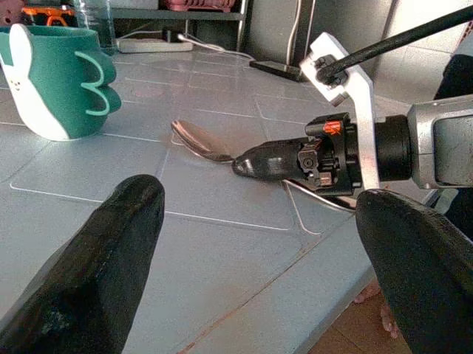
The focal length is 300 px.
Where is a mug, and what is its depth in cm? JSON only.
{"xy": [55, 80], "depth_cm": 24.9}
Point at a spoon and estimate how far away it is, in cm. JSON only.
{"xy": [204, 144], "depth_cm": 27.9}
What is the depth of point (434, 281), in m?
0.07
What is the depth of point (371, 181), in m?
0.20
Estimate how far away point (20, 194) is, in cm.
21.4
